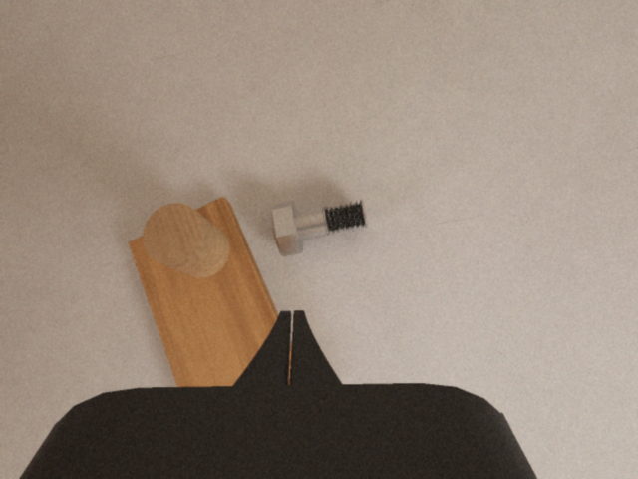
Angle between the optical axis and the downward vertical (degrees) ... 16°
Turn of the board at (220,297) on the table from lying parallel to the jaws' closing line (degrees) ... 66°
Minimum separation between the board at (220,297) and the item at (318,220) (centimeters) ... 1.9 centimeters
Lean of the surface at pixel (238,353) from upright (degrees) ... 90°
